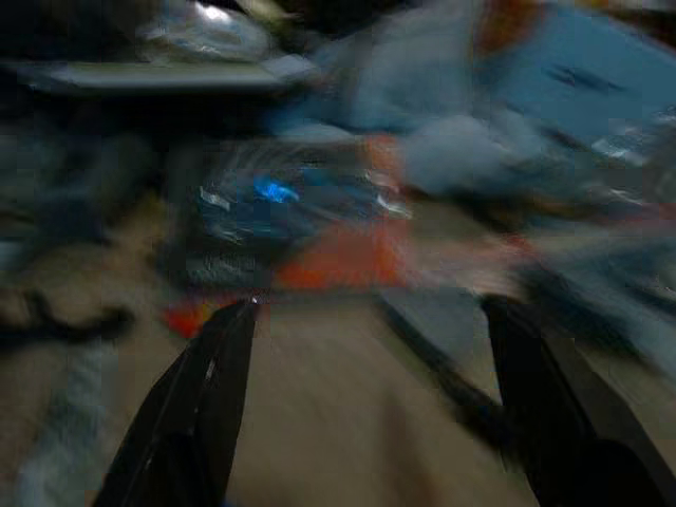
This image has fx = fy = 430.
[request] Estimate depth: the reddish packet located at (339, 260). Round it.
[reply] 0.21 meters
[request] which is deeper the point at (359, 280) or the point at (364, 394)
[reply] The point at (359, 280)
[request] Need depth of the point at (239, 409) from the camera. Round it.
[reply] 0.09 meters
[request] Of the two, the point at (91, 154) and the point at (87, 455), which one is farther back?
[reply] The point at (91, 154)
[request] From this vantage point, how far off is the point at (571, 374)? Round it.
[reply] 0.07 meters
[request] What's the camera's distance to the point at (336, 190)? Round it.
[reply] 0.22 meters
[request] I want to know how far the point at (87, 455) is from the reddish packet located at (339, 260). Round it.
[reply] 0.12 meters
